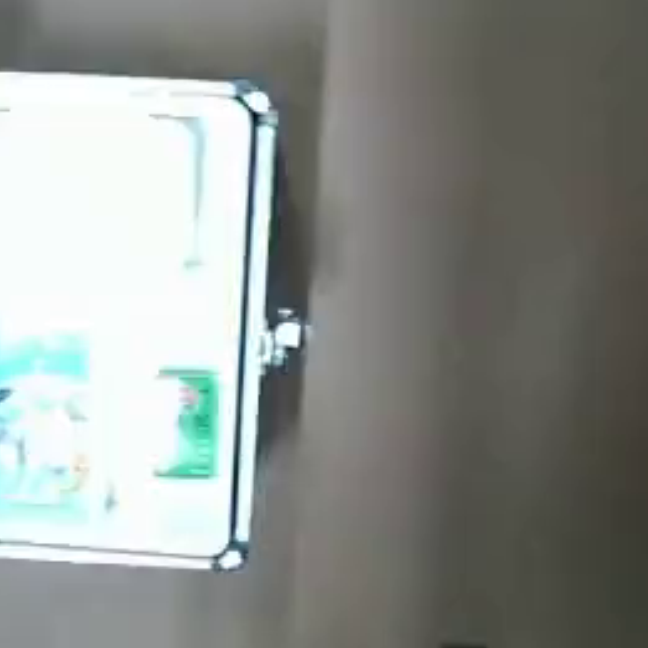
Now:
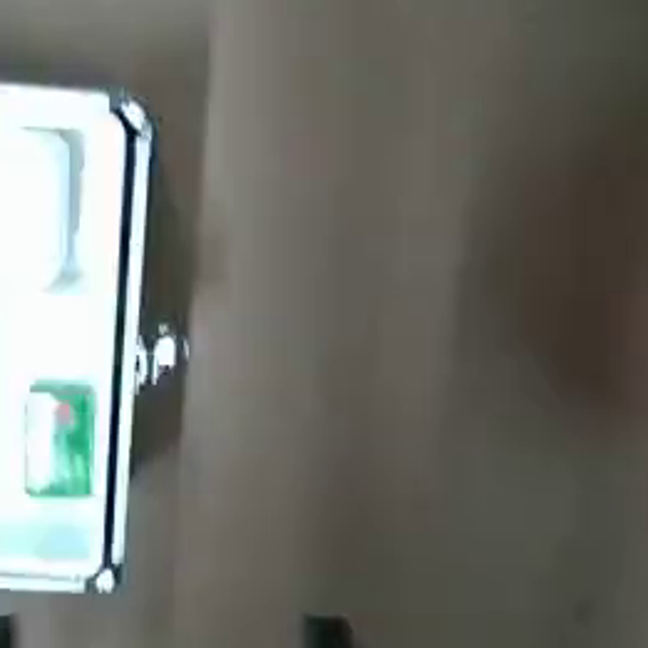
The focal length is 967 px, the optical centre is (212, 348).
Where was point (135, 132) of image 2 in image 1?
[259, 118]
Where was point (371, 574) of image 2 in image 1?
[491, 561]
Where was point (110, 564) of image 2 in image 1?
[236, 544]
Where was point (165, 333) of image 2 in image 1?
[288, 318]
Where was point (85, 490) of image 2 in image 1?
[210, 471]
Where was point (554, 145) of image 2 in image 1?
out of view
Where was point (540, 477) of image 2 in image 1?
out of view
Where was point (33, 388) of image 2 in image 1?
[159, 374]
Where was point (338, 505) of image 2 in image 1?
[458, 490]
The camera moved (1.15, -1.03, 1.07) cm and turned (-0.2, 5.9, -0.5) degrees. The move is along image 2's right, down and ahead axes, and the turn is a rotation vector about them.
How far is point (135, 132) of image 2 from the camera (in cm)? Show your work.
In image 1: (259, 118)
Lens distortion: small
Without the rotation = (259, 118) rotated by (0.2, -5.9, 0.5) degrees = (161, 114)
Disparity in x = 161 - 135 = 26 px
Pixels from centre = 161 - 212 = -51 px
Depth = (focal length * move right - pixels from centre * move ahead) / disparity = (967 * 1.15 - (-51) * 1.07) / 26 = (1112.05 - (-54.57)) / 26 = 1166.62 / 26 = 44.9 cm
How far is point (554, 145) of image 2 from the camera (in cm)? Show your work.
In image 1: out of view, so can't triangulate
Depth by eye ≈ 56.9 cm
